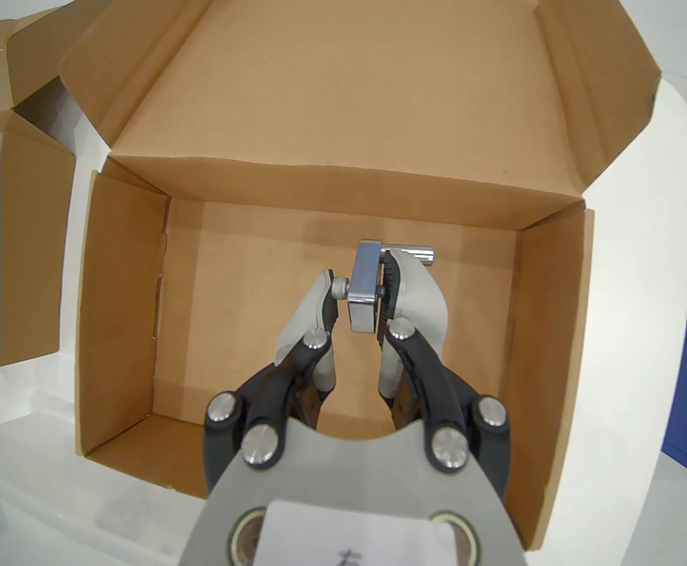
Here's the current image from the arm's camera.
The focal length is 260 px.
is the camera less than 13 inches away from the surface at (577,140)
Yes
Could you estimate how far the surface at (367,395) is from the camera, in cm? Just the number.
21.3
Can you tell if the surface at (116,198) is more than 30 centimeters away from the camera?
No
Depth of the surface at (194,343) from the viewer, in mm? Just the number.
222
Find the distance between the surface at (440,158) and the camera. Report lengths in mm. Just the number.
149
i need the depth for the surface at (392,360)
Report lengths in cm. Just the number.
8.9
